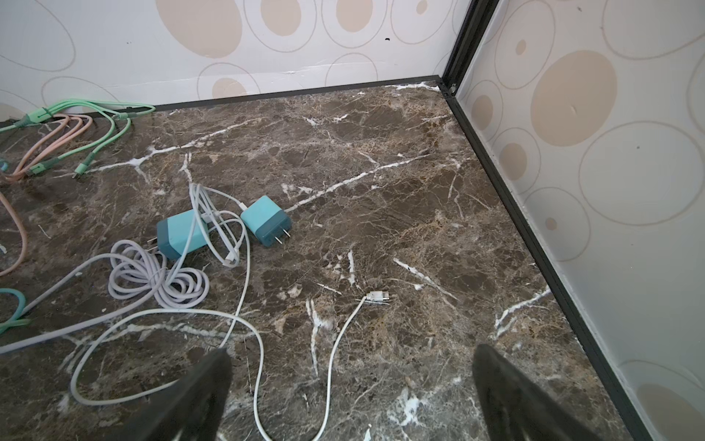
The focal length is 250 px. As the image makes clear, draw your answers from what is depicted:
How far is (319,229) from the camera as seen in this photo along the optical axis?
0.319 m

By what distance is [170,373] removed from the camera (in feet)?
0.794

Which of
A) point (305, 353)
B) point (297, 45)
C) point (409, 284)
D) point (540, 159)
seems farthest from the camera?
point (297, 45)

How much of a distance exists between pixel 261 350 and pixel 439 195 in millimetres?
286

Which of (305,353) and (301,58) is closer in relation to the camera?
(305,353)

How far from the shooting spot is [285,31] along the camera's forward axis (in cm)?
38.8

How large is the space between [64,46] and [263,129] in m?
0.278

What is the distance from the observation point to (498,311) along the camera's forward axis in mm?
286

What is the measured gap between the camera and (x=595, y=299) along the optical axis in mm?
323

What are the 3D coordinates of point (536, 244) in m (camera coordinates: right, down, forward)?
(0.286, 0.036, 0.380)

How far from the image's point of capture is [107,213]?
311 mm

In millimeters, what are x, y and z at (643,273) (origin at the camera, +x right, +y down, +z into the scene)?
(322, 56, 271)

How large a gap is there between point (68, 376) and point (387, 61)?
0.583 metres

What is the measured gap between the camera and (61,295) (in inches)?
10.48

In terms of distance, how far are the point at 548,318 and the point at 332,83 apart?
47.2 cm

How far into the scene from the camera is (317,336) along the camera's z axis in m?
0.264

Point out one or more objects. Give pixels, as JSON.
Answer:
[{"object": "coiled lilac cable", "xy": [156, 278]}]

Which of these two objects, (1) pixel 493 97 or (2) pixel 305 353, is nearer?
(2) pixel 305 353
